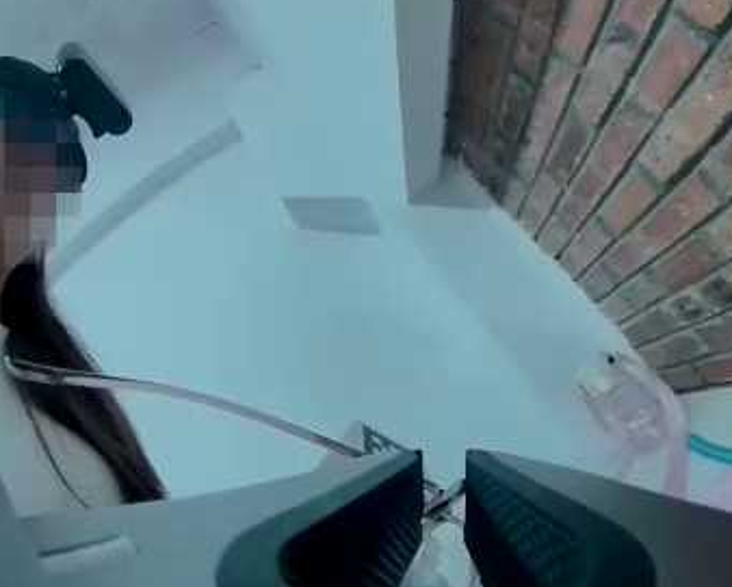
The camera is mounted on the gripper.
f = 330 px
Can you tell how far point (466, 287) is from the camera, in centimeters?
Approximately 62 centimeters.
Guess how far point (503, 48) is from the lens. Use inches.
Approximately 15 inches.
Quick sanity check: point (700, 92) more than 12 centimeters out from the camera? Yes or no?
Yes.
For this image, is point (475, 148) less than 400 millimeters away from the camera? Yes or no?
No.
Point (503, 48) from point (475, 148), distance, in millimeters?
Approximately 238 millimeters.
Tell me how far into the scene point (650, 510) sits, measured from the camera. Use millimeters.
Approximately 47 millimeters.
